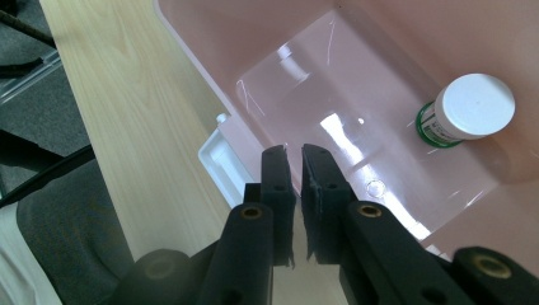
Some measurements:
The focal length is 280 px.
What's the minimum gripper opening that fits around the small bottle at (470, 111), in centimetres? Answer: I'd say 4.0 cm.
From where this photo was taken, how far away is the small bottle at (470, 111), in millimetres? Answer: Maybe 173 mm.
